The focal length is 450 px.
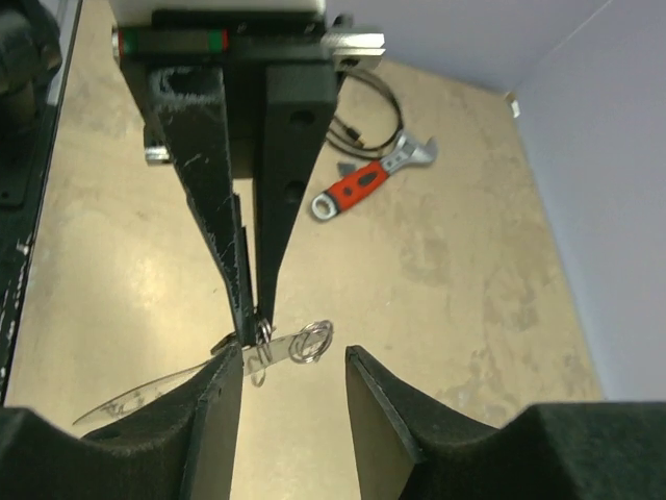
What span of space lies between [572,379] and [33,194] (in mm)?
692

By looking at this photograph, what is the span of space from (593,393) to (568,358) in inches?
2.18

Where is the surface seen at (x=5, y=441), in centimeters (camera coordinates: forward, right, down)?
(3.1, -2.4, 1.4)

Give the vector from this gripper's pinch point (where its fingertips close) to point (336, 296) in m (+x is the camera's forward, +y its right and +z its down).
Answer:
(0.372, 0.016, 0.025)

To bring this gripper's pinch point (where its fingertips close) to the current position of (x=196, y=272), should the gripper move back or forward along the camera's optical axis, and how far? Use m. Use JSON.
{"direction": "forward", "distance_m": 0.309}

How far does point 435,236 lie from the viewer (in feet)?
2.063

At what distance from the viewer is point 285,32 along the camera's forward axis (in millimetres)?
133

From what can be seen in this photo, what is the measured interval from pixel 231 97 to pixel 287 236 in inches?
2.19

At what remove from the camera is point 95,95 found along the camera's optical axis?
0.490 meters

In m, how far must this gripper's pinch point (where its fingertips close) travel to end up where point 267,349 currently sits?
0.057

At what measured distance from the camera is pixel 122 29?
12.0 centimetres

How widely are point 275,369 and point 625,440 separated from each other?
43.9cm

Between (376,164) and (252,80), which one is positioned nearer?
(252,80)

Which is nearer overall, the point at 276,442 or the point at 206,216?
the point at 206,216

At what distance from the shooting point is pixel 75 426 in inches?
13.96

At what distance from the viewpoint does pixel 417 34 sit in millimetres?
749

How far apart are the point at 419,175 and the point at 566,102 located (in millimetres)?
322

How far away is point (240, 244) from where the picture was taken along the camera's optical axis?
0.168 metres

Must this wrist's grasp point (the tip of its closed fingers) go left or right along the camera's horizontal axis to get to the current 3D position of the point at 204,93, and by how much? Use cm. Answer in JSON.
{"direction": "left", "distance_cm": 2.3}

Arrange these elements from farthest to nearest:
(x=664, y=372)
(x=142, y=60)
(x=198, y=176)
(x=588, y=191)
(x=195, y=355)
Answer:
(x=588, y=191) > (x=664, y=372) > (x=195, y=355) > (x=198, y=176) > (x=142, y=60)

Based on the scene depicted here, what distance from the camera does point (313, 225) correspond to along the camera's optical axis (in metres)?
0.546

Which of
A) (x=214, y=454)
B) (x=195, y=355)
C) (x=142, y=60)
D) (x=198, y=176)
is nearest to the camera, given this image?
(x=214, y=454)

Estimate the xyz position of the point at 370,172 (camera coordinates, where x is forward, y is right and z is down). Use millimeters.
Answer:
(603, 49, -102)

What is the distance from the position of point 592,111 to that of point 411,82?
0.288 meters

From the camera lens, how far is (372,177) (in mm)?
601

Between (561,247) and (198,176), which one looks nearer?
(198,176)

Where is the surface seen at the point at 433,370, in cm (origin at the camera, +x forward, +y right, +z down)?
(53.6, 11.6, 14.1)
